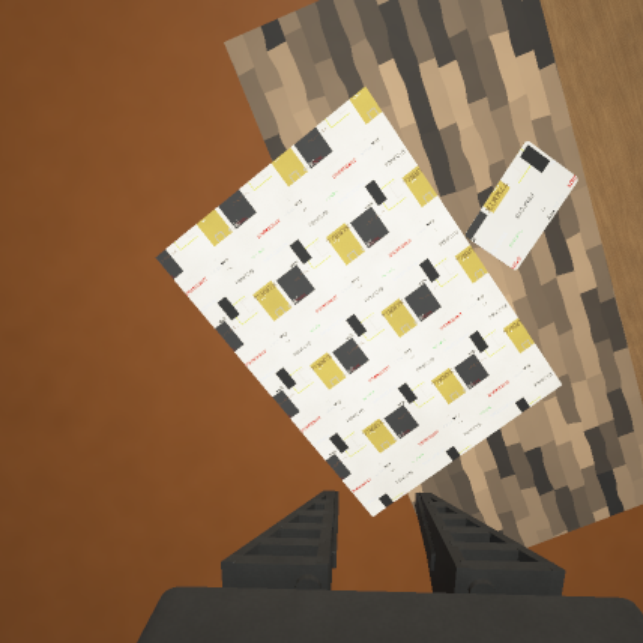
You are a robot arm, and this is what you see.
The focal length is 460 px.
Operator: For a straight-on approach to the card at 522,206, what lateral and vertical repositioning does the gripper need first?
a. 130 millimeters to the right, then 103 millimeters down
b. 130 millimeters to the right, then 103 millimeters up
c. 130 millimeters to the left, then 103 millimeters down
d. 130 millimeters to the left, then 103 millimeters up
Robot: b
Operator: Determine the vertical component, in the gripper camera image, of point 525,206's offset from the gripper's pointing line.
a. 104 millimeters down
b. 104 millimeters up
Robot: b
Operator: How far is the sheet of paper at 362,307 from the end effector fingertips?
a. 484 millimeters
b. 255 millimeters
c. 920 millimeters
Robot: b
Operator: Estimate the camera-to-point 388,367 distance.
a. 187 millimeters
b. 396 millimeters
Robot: b
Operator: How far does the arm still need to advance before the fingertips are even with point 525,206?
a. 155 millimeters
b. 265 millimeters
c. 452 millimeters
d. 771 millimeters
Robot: b
